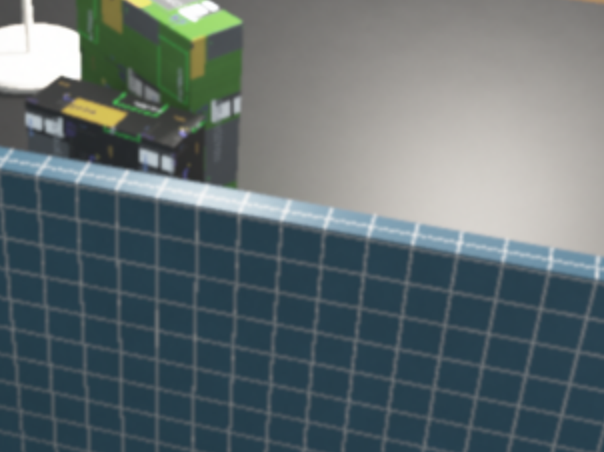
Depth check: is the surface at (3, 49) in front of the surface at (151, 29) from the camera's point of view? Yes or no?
No
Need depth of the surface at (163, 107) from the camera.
1.15 m
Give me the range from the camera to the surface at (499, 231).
1.39 m
